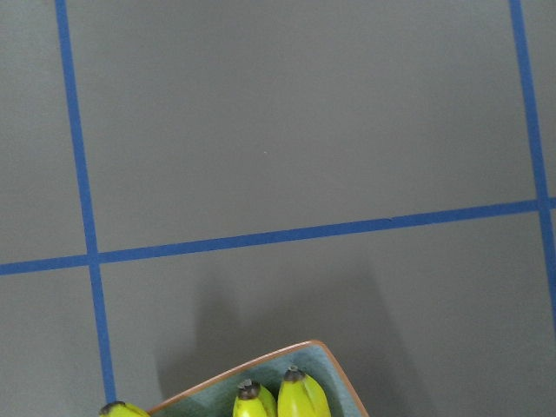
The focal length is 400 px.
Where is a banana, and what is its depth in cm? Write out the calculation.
Position in the image: (301, 399)
Edges: (279, 391), (323, 391)
Size in the image = 323 - 279 = 44 px
Actual size ~ 3.3 cm
Depth = focal length * actual size / size in the image = 400 * 3.3 / 44 = 30.0 cm
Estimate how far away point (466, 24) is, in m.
0.353
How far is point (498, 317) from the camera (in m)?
0.355
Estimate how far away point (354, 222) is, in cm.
35.9
